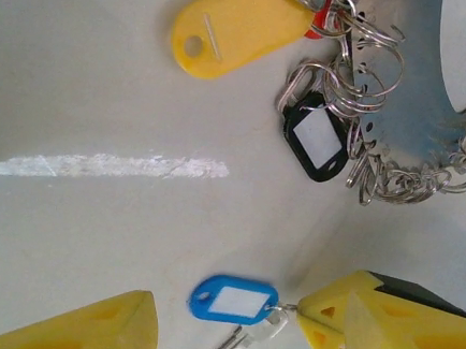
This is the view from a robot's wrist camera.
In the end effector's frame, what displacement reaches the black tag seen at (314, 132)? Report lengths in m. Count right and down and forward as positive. 0.02, -0.01, 0.08
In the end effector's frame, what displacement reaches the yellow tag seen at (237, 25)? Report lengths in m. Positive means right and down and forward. 0.00, -0.05, 0.05
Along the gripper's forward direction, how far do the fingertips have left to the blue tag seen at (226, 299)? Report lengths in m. 0.07
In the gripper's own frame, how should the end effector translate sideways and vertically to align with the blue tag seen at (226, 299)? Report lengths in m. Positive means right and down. -0.01, 0.06
